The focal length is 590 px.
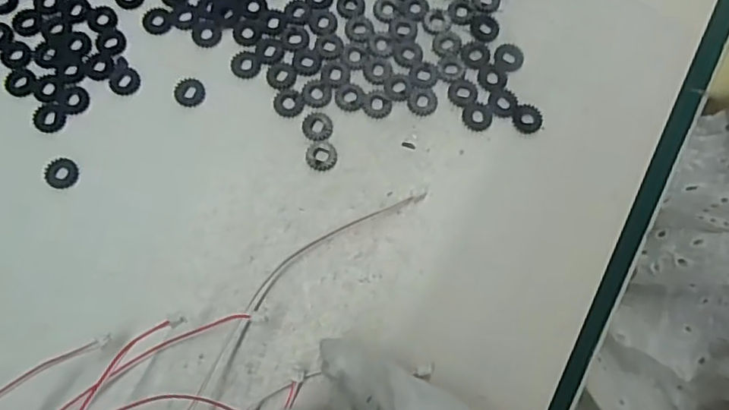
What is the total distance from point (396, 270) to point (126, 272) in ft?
0.295

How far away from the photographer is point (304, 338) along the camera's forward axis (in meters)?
0.192

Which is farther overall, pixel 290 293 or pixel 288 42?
pixel 288 42

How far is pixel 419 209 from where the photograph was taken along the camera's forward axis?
0.203m

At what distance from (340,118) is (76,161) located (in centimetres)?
9.3

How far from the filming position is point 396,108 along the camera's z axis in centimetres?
21.4

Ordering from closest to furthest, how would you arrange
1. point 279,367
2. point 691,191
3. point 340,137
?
point 279,367, point 340,137, point 691,191

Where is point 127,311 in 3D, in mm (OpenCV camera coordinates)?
(-77, 35, 193)

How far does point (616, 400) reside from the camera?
30.4cm

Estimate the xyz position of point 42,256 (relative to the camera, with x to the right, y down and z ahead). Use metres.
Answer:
(-0.107, 0.017, 0.197)

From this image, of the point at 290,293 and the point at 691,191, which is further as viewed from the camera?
the point at 691,191

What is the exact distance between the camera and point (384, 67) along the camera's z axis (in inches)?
8.54

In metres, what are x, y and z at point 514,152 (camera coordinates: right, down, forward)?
(0.053, -0.018, 0.210)

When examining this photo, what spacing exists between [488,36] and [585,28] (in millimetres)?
37

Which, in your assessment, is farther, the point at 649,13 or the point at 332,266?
the point at 649,13

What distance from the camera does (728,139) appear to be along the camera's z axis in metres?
0.276

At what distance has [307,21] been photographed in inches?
8.71

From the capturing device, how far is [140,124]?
210mm

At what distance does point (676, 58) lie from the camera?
220 millimetres

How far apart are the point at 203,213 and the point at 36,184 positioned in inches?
2.27

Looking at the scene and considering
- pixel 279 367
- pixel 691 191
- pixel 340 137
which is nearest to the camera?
pixel 279 367

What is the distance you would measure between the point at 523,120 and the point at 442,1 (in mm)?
55

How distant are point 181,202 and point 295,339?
2.41 inches
